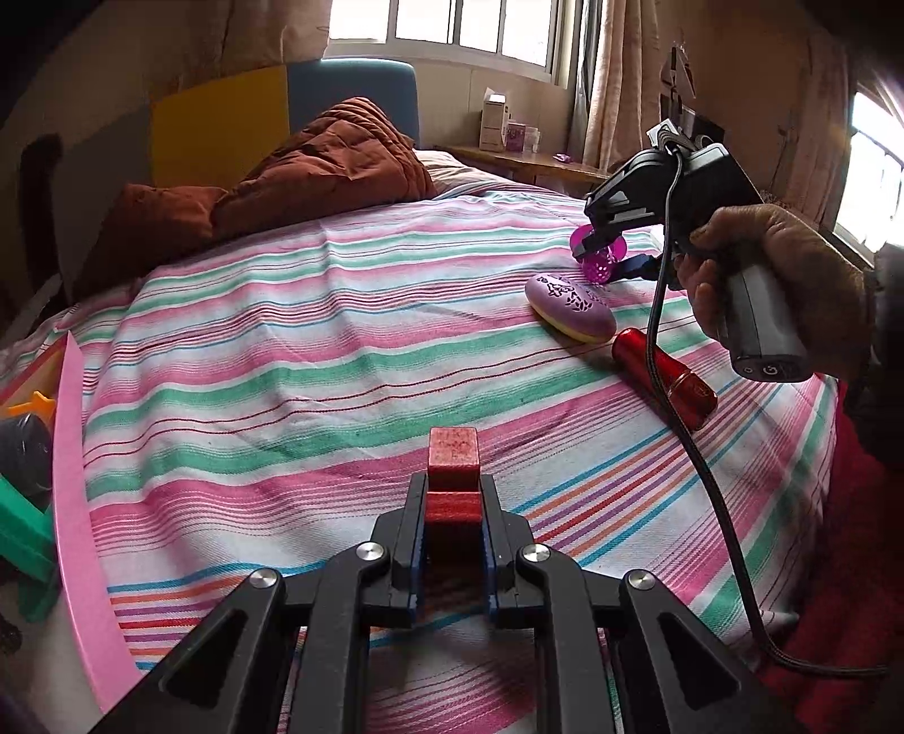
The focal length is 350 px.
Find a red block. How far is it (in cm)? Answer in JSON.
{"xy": [453, 457], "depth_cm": 11.1}
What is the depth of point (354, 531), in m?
0.107
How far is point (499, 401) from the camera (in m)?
0.164
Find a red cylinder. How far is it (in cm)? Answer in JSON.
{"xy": [695, 401], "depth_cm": 14.5}
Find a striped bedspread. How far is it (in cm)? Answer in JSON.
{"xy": [268, 388], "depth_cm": 15.5}
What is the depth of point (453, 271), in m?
0.265
